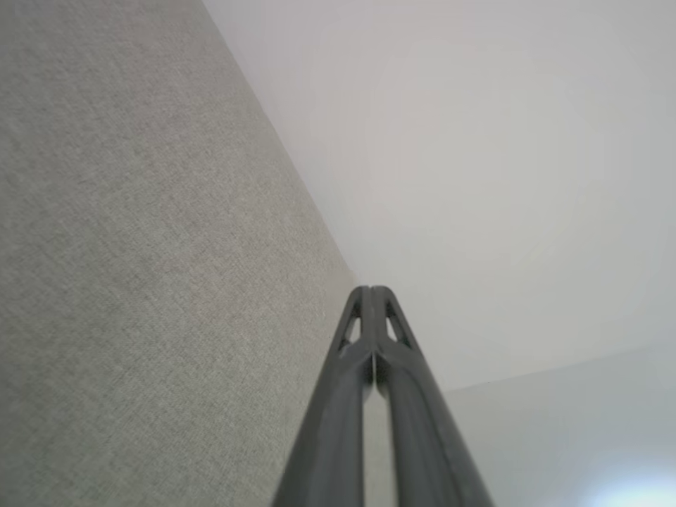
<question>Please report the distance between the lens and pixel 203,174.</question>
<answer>25.9 cm, roughly.</answer>
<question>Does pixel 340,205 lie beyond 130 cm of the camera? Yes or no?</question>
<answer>no</answer>
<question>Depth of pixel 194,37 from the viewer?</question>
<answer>Close to 31.6 cm.</answer>
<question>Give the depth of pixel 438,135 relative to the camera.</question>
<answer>Looks like 54.6 cm.</answer>
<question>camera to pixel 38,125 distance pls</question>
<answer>Its depth is about 17.0 cm.</answer>
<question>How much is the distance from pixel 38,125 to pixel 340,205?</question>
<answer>Around 51.3 cm, point to point.</answer>
